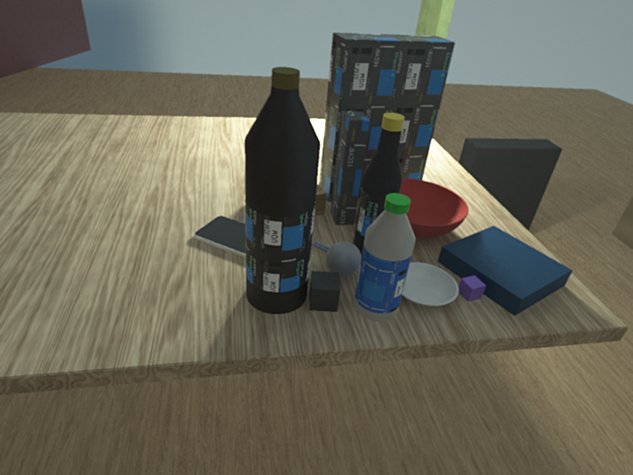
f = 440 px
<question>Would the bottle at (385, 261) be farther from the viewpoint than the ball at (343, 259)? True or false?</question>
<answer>false</answer>
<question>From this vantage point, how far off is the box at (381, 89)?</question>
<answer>78 cm from the camera.</answer>
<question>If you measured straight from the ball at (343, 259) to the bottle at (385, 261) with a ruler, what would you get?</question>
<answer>About 11 cm apart.</answer>
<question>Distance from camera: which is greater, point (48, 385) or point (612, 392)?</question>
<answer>That's point (612, 392).</answer>
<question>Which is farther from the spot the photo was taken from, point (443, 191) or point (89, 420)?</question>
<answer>Point (89, 420) is more distant.</answer>
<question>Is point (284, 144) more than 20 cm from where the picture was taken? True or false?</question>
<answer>true</answer>
